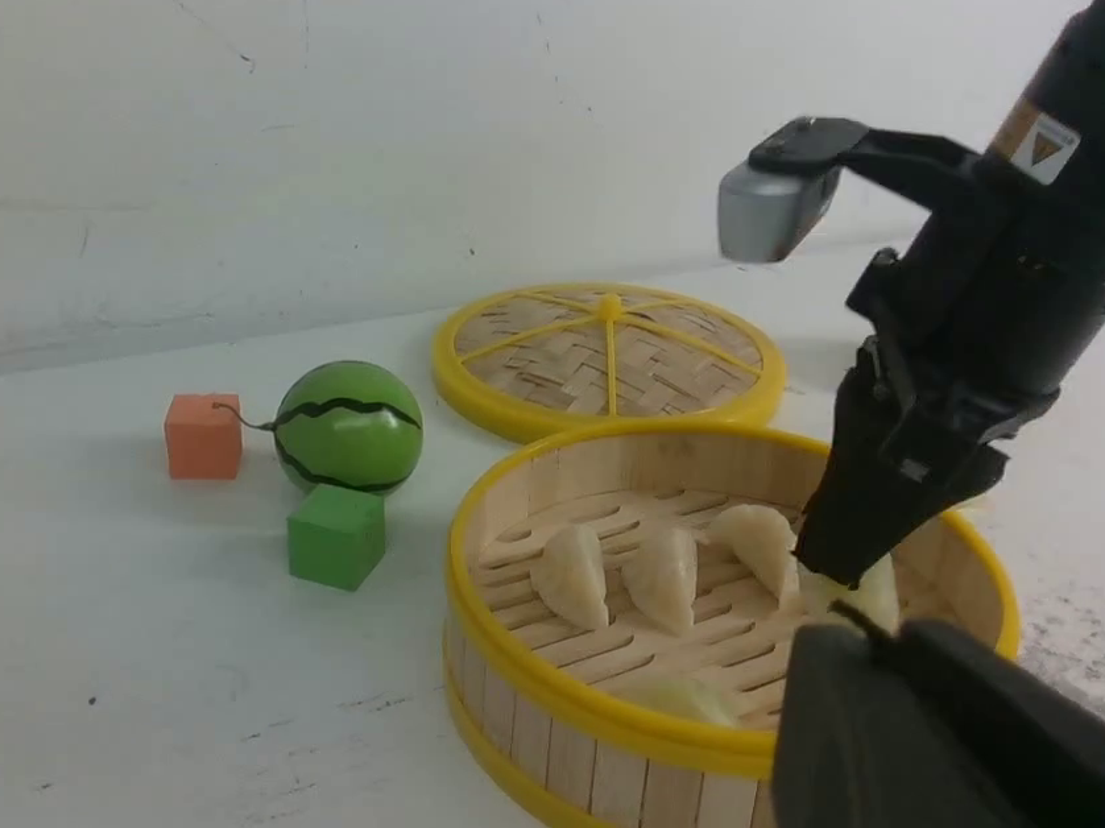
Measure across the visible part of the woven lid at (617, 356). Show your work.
True size ≈ 20.3 cm
Edge pixels: (435, 370), (775, 345)
Apparent size = √((775 - 435)² + (370 - 345)²) = 341 px
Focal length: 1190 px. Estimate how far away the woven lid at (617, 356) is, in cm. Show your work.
Distance from the camera = focal length · true size / apparent size = 1190 · 20.3 / 341 = 70.8 cm
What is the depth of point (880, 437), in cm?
40.1
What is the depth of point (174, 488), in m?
0.622
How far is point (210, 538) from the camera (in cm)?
58.4
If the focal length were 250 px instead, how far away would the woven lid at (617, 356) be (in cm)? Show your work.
Distance from the camera = focal length · true size / apparent size = 250 · 20.3 / 341 = 14.9 cm
